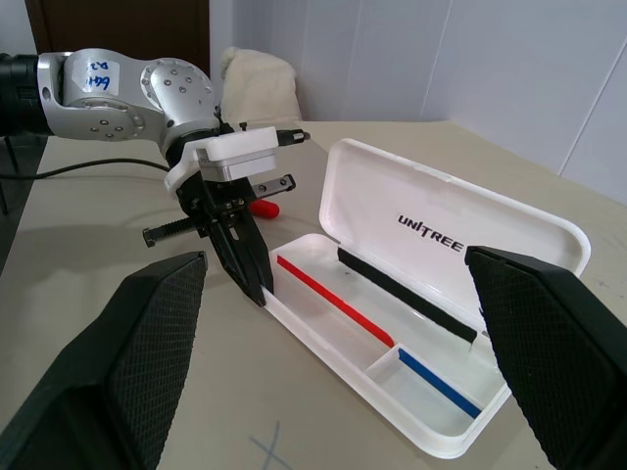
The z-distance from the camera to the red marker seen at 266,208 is 42.9 cm.
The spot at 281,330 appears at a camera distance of 28.9 cm.
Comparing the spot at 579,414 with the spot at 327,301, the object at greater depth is the spot at 327,301.
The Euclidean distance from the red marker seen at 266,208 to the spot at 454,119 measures 62.8 cm.
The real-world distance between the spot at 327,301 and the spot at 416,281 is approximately 7.6 cm.
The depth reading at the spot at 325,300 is 33.0 cm.
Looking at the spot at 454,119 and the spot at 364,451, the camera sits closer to the spot at 364,451.
